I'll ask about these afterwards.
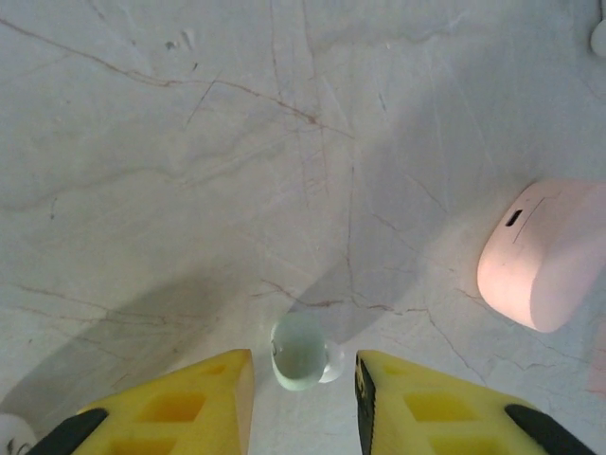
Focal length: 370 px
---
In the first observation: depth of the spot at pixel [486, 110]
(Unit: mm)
~126 millimetres.
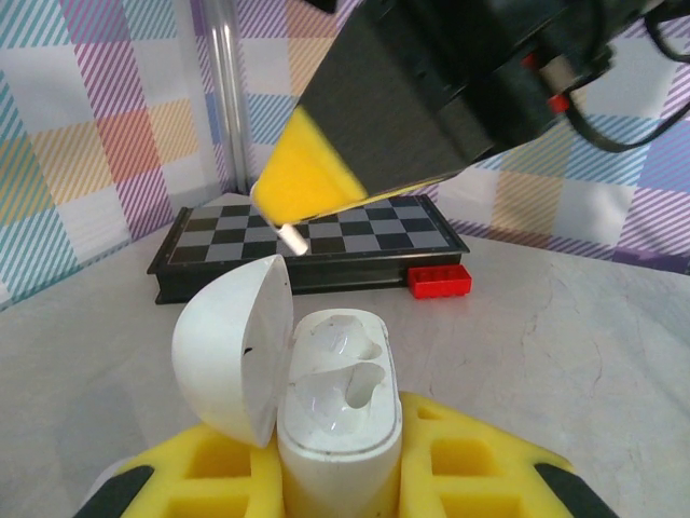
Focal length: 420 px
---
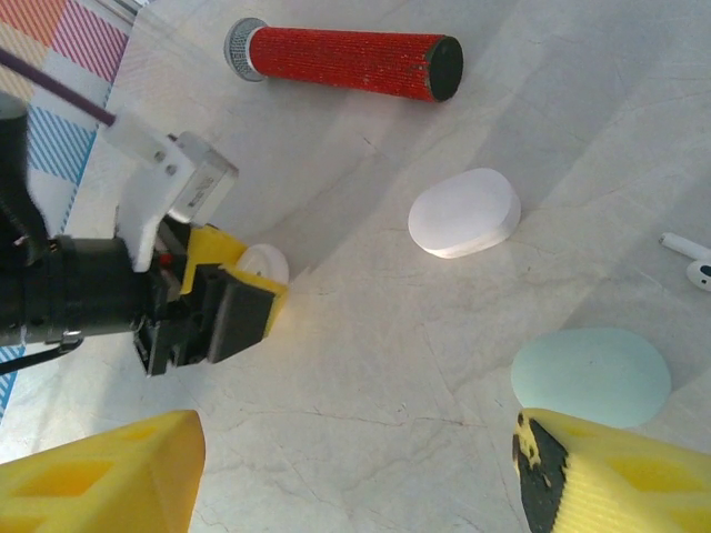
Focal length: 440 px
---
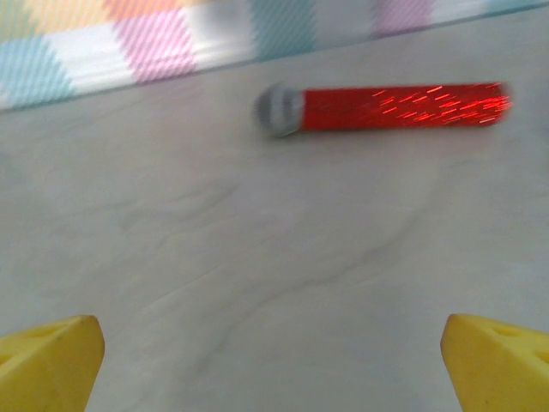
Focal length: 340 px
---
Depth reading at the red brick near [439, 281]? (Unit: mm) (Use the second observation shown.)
~462 millimetres.
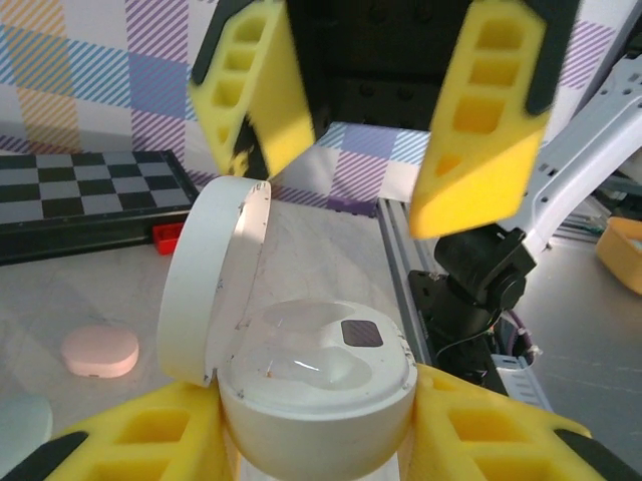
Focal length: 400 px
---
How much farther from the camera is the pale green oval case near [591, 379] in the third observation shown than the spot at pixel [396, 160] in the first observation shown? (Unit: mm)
65 millimetres.
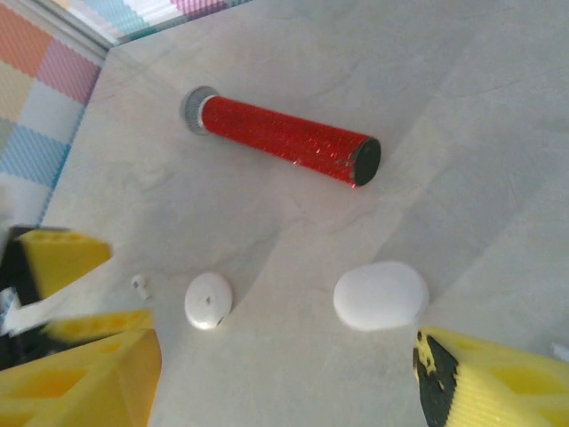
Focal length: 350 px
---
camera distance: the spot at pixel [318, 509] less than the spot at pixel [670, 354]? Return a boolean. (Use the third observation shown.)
False
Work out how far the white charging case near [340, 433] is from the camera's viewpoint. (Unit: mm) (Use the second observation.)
~63 millimetres.
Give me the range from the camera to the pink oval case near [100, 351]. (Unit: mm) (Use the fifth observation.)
~327 millimetres.
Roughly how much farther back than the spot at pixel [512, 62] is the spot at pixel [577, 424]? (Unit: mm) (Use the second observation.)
~206 millimetres.
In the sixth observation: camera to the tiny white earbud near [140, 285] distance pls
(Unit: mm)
~384 millimetres.
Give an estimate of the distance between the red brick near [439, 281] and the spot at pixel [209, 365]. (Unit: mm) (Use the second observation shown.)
~421 millimetres.
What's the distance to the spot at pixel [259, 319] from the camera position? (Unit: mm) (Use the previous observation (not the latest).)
~87 millimetres.
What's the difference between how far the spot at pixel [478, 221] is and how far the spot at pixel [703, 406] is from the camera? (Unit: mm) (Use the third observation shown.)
~49 millimetres.
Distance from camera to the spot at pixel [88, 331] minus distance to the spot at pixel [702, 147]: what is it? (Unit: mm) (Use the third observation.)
~40 millimetres.
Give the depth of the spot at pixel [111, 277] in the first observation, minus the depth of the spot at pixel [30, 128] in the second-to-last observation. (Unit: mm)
-568 millimetres.
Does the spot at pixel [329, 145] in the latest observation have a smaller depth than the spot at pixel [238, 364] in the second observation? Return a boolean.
False
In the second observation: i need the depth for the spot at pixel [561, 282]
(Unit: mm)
~496 millimetres.
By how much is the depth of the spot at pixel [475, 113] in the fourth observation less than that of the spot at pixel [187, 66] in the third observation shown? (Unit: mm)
215 millimetres.
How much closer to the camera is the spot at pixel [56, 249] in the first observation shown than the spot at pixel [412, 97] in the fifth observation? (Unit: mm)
80 millimetres.
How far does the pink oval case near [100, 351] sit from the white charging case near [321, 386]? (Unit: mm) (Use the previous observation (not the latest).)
~324 millimetres.
